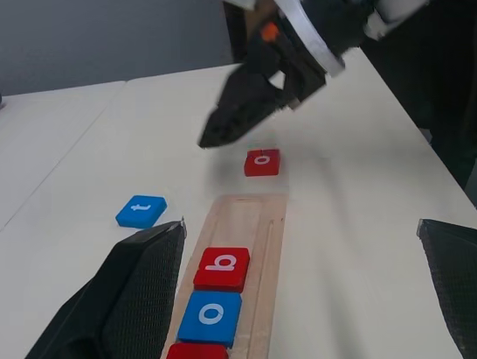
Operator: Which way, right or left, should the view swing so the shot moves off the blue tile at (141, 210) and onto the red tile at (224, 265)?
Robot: Right
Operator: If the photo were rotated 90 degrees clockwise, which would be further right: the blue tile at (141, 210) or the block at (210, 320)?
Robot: The blue tile
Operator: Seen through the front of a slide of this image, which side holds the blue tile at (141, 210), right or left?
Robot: Left
